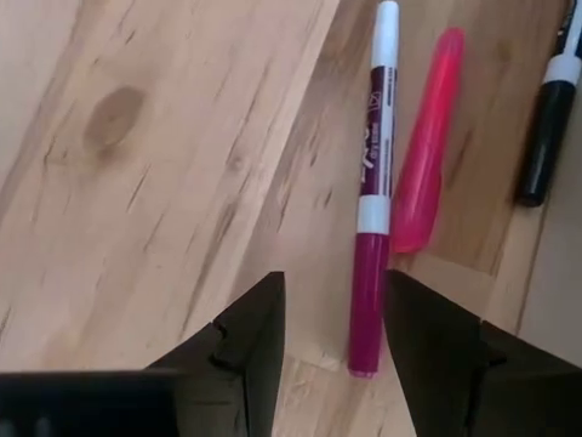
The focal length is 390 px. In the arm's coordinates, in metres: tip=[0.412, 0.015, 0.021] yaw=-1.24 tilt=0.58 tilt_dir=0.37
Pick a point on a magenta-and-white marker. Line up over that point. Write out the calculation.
Magenta-and-white marker: at (367, 208)
Going straight down, the gripper lands at: (333, 290)
Offset right in the picture: about 0.011 m
Offset up in the picture: about 0.027 m
Picture right, in the arm's axes = (cos(yaw), sin(yaw)) = (cos(-1.24), sin(-1.24)) = (0.325, -0.946)
Picture up, in the arm's axes = (-sin(yaw), cos(yaw)) = (0.946, 0.325)
Move = offset right * picture right + offset up * picture up = 0.011 * (0.325, -0.946) + 0.027 * (0.946, 0.325) = (0.029, -0.002) m
Goal = tip + move = (0.412, 0.015) + (0.029, -0.002) = (0.441, 0.013) m
Length of the move = sqrt(0.029^2 + (-0.002)^2) = 0.029 m
Lined up already (within 0.02 m)? 0.029 >= 0.02, so no
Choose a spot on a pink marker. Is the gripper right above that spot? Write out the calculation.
Pink marker: at (426, 138)
Going straight down, the gripper lands at: (333, 290)
Offset right in the picture: about 0.033 m
Offset up in the picture: about 0.052 m
Picture right, in the arm's axes = (cos(yaw), sin(yaw)) = (cos(-1.24), sin(-1.24)) = (0.325, -0.946)
Picture up, in the arm's axes = (-sin(yaw), cos(yaw)) = (0.946, 0.325)
Move = offset right * picture right + offset up * picture up = 0.033 * (0.325, -0.946) + 0.052 * (0.946, 0.325) = (0.060, -0.014) m
Goal = tip + move = (0.412, 0.015) + (0.060, -0.014) = (0.472, 0.001) m
Length of the move = sqrt(0.060^2 + (-0.014)^2) = 0.062 m
Lined up (within 0.02 m)? 0.062 >= 0.02, so no
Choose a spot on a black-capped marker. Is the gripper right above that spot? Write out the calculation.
Black-capped marker: at (551, 98)
Going straight down, the gripper lands at: (333, 290)
Offset right in the picture: about 0.080 m
Offset up in the picture: about 0.068 m
Picture right, in the arm's axes = (cos(yaw), sin(yaw)) = (cos(-1.24), sin(-1.24)) = (0.325, -0.946)
Picture up, in the arm's axes = (-sin(yaw), cos(yaw)) = (0.946, 0.325)
Move = offset right * picture right + offset up * picture up = 0.080 * (0.325, -0.946) + 0.068 * (0.946, 0.325) = (0.090, -0.054) m
Goal = tip + move = (0.412, 0.015) + (0.090, -0.054) = (0.502, -0.039) m
Length of the move = sqrt(0.090^2 + (-0.054)^2) = 0.105 m
Lined up (within 0.02 m)? 0.105 >= 0.02, so no
